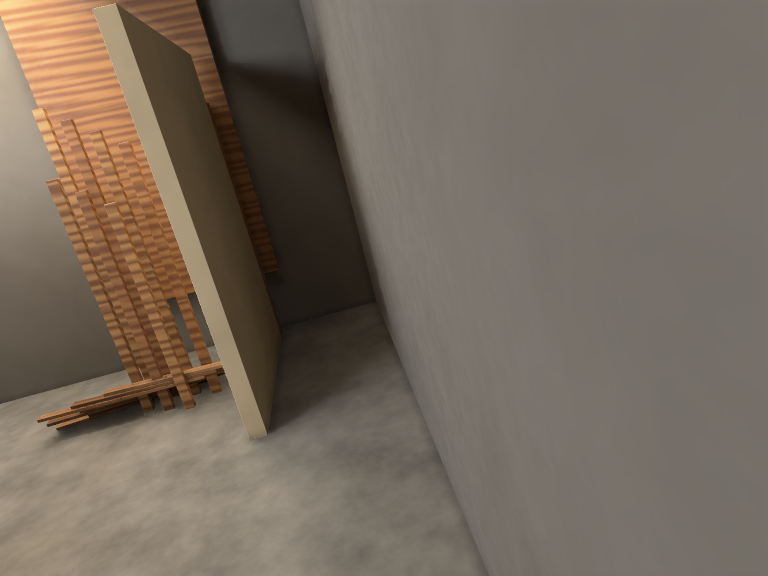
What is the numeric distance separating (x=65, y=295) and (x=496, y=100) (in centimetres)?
356.0

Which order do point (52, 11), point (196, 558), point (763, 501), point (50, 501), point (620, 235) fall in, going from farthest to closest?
1. point (52, 11)
2. point (50, 501)
3. point (196, 558)
4. point (620, 235)
5. point (763, 501)

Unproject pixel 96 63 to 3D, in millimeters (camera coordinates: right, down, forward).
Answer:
(-1579, -1233, 2929)

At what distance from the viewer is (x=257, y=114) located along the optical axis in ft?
10.425

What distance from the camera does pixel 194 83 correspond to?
2.771 metres

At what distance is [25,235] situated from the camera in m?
3.187

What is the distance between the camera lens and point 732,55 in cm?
18.7

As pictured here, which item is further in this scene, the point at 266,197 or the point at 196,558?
the point at 266,197

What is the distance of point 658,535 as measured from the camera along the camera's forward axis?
13.60 inches

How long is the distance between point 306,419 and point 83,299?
1908mm

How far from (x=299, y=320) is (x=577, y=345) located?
10.672 ft

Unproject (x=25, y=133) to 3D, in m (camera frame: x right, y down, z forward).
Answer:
(-2.043, -0.880, 3.038)

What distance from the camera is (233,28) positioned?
303.6 cm

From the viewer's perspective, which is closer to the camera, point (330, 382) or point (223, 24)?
point (330, 382)

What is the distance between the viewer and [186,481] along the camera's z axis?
209.2cm

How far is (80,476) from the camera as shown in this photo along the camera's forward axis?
232.4 centimetres

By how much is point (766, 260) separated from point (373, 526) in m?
1.612

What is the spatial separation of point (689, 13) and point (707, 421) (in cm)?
18.3

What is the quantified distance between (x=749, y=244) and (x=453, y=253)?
0.537 meters

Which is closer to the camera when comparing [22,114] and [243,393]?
[243,393]

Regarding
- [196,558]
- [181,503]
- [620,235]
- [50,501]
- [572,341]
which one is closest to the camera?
[620,235]

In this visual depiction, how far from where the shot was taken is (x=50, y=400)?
10.791 ft

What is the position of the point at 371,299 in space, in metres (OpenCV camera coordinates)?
(-0.084, 0.077, 3.592)
